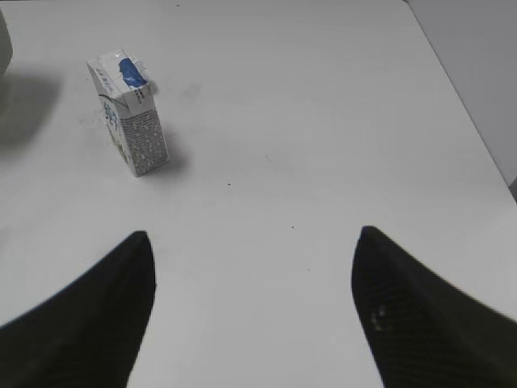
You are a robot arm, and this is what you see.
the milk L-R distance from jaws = left: 4.1 inches
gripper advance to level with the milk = 9.4 inches
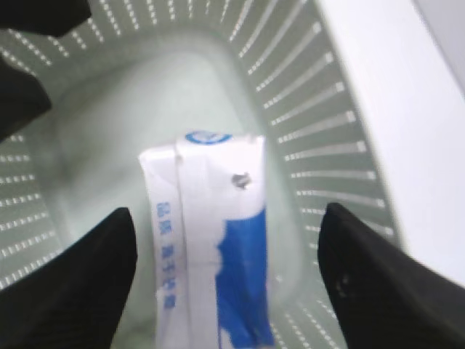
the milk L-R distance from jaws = left: 0.3 inches
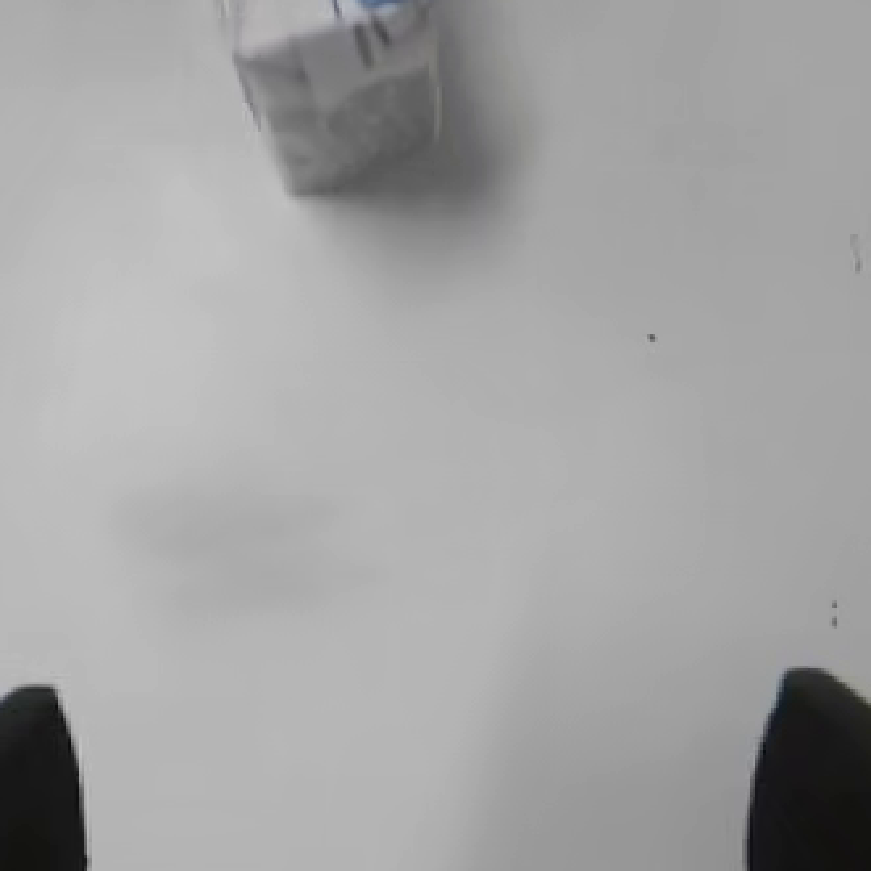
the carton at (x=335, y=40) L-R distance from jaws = left: 0.5 inches
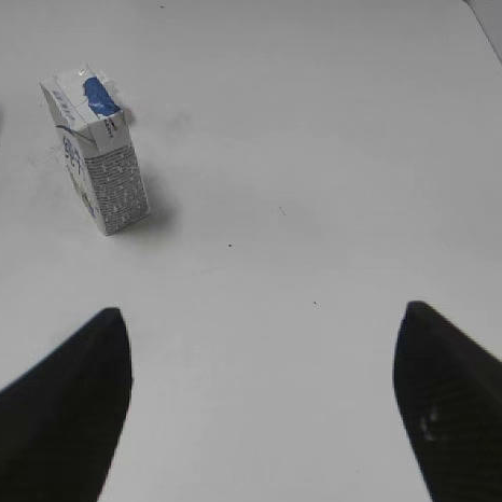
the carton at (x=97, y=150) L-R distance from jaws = left: 4.1 inches
